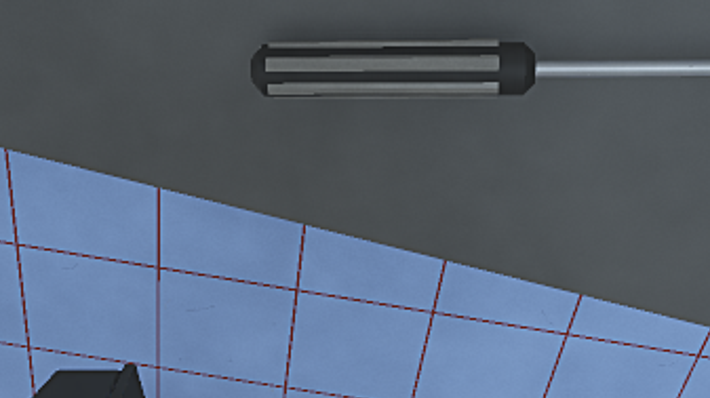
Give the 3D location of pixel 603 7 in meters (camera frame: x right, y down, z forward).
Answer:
(0.067, -0.052, 0.219)

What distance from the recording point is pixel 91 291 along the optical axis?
0.982ft

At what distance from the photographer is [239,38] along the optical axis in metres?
0.24

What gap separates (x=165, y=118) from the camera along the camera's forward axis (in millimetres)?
254

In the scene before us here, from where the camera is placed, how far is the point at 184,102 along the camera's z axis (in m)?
0.25

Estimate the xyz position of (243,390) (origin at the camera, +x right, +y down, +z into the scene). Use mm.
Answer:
(-42, 73, 318)

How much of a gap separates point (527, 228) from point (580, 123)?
0.04 metres

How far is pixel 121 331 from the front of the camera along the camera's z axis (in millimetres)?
308

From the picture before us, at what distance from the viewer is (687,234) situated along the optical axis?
0.838ft

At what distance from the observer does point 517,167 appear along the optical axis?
249mm

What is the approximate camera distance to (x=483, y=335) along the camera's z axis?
0.954 ft
